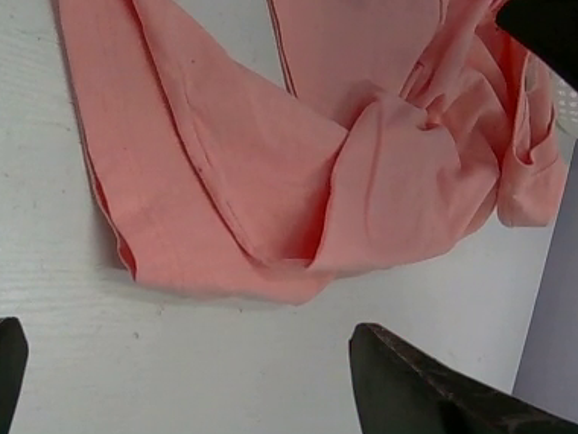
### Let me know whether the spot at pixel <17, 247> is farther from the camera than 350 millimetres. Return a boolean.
False

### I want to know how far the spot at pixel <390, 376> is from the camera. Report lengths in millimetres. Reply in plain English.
Measured from the camera, the spot at pixel <390, 376> is 118 millimetres away.

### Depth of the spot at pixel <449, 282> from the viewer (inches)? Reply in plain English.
The distance between the lens and the spot at pixel <449, 282> is 24 inches.

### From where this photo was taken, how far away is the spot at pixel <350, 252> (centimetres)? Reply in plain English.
In camera coordinates, the spot at pixel <350, 252> has a depth of 37 centimetres.

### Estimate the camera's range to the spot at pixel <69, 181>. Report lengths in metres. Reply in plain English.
The camera is separated from the spot at pixel <69, 181> by 0.26 metres.

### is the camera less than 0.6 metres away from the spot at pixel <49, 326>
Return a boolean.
True

